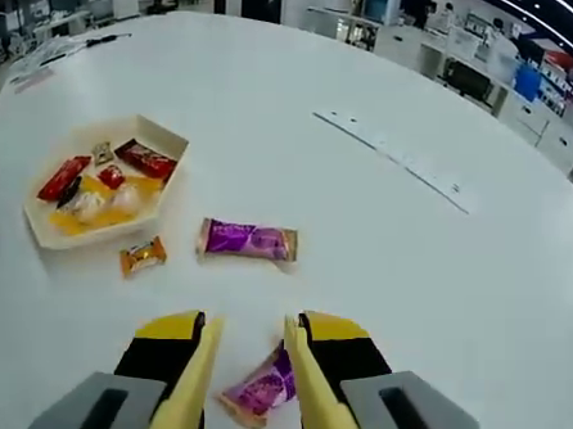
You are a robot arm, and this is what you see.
<question>If the gripper ignored the item closer to the image's top edge, which of the red snack bar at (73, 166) or the purple snack packet at (251, 240) would it pick?</question>
<answer>The purple snack packet</answer>
<question>If fog creeps into the image from the top edge, which of the red snack bar or the purple snack packet at (251, 240) is swallowed first?</question>
<answer>The red snack bar</answer>
<question>Suppose someone pokes the red snack bar so it slides left in the picture; does it go away from the centre or toward the centre of the frame?</question>
<answer>Away from the centre</answer>
<question>If this shot were printed on clear film and looked at from the front, would the purple snack packet at (251, 240) appear on the left or right of the red snack bar?</question>
<answer>Right</answer>
